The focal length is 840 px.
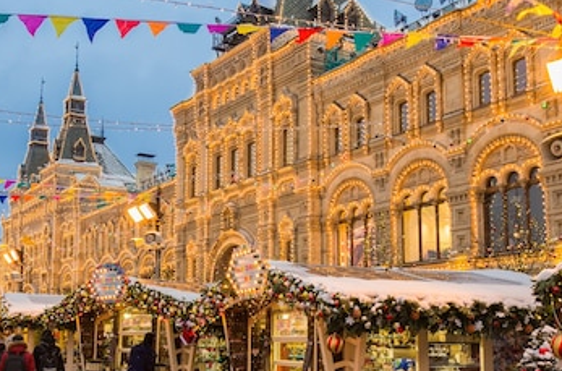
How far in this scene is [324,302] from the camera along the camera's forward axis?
360 inches

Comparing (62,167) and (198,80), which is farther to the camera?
(62,167)

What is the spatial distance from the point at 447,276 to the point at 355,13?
62.8 feet

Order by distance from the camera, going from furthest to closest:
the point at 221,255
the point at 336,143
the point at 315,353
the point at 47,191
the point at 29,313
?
the point at 47,191, the point at 221,255, the point at 336,143, the point at 29,313, the point at 315,353

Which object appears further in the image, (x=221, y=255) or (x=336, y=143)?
(x=221, y=255)

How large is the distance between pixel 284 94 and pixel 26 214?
33722 mm

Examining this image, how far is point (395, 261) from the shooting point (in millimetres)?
22748

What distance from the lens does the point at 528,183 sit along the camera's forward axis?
19.5 metres

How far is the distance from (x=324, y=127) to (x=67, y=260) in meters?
26.9

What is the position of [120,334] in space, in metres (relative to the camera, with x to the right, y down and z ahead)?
(-3.09, 2.88, 16.30)

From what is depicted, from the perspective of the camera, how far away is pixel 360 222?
81.4 ft

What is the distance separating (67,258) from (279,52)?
81.9ft

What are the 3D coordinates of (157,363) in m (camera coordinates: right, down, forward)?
(-2.19, 3.17, 14.99)

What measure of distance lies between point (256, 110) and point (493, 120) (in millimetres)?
11085

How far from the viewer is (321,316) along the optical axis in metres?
9.48

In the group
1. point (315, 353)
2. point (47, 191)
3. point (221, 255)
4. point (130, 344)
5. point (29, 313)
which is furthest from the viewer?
point (47, 191)

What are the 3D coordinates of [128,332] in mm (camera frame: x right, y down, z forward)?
(-2926, 2837, 16252)

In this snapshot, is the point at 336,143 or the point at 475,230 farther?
the point at 336,143

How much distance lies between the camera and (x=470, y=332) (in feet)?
32.1

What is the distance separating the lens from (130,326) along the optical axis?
16302 millimetres

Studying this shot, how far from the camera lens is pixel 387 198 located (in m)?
23.4

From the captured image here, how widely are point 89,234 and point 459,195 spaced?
2886cm

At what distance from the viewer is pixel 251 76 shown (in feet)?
98.6
